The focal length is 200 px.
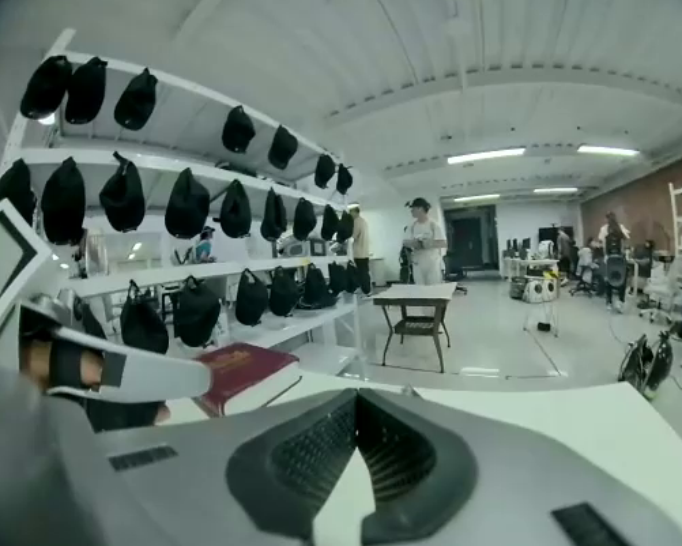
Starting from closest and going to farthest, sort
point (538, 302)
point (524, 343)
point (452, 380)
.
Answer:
1. point (452, 380)
2. point (524, 343)
3. point (538, 302)

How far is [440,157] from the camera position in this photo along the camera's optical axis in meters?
3.43

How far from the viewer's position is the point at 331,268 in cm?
146.8

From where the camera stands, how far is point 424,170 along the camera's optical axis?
3651 millimetres

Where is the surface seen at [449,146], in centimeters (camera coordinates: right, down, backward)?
(184.5, -224.6, -300.3)

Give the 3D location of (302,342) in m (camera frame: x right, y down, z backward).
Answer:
(-0.424, 0.755, -2.162)

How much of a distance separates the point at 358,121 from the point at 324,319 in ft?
7.79

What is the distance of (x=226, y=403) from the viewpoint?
9.12 inches

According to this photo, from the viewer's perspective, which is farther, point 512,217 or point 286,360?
point 512,217

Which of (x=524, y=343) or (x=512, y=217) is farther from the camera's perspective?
(x=512, y=217)

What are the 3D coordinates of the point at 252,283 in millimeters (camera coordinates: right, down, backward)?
(-393, 45, -881)

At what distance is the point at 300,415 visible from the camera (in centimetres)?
7.2

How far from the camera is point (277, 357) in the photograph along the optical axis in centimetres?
36.5

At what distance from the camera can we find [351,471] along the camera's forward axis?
0.16 meters

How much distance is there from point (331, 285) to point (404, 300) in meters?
0.60

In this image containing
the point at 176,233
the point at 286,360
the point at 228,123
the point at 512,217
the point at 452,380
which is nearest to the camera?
the point at 286,360

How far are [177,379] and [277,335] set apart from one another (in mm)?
1038

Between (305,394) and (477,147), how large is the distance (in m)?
4.38

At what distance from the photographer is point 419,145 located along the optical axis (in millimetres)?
3046

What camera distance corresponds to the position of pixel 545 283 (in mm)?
2594

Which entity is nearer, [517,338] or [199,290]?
[199,290]

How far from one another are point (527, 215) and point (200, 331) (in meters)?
5.79

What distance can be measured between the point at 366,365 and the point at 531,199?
515.9 cm
